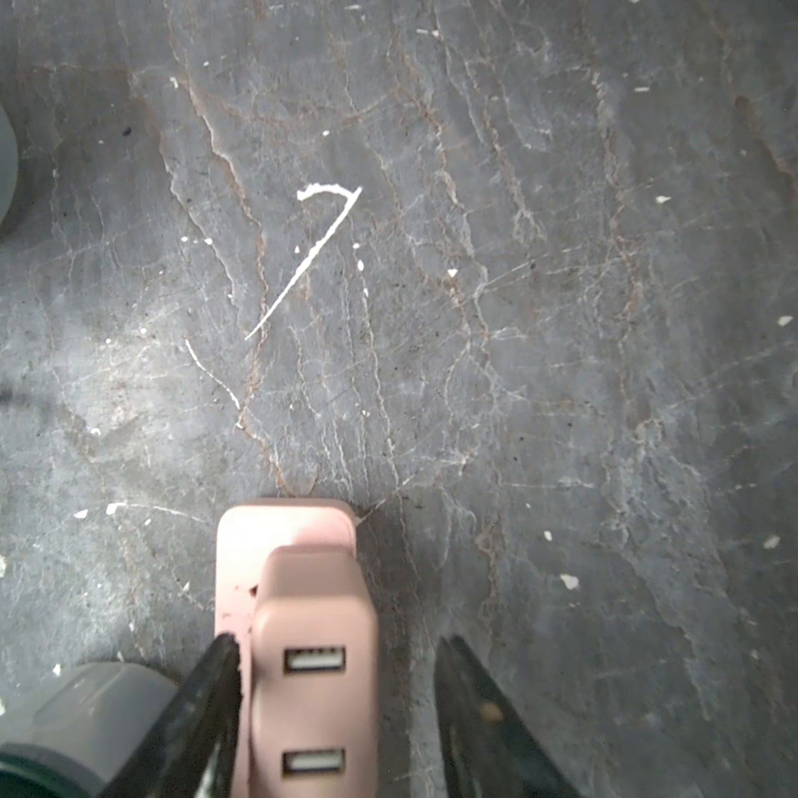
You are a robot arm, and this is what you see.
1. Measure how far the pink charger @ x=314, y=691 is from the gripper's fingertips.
0.6 inches
